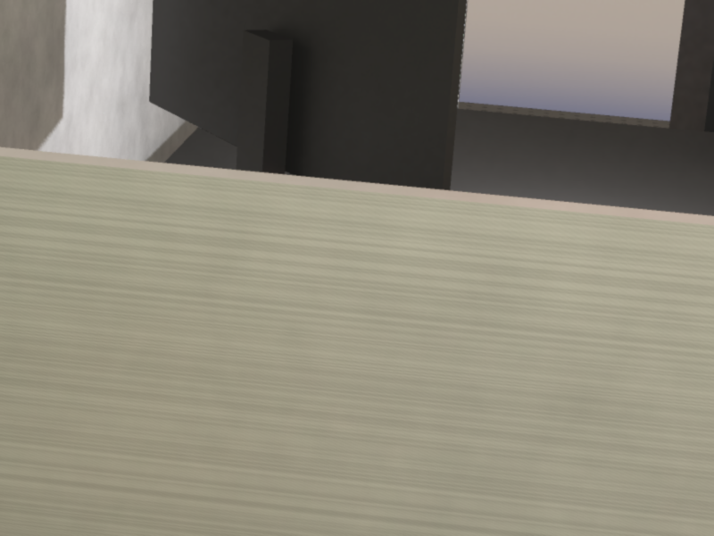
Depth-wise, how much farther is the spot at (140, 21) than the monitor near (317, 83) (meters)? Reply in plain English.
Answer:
by 0.68 m
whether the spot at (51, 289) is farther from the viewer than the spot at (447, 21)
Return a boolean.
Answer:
false
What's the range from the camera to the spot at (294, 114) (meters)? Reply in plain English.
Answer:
The camera is 1.72 m from the spot at (294, 114).
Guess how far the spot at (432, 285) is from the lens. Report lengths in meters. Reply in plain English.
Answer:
Roughly 0.98 m from the viewpoint.
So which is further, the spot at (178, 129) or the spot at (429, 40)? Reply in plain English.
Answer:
My answer is the spot at (178, 129).
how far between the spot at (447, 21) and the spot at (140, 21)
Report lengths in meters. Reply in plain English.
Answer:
Close to 0.95 m.
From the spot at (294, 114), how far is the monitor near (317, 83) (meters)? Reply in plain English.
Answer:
That's roughly 0.05 m.
